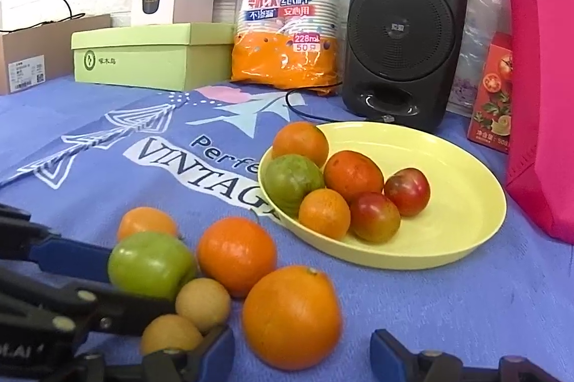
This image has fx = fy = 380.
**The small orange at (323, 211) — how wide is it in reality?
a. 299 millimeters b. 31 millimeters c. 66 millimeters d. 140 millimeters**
b

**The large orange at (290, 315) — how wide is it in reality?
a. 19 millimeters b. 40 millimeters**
b

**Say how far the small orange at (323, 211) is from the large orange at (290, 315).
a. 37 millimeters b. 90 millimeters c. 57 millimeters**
b

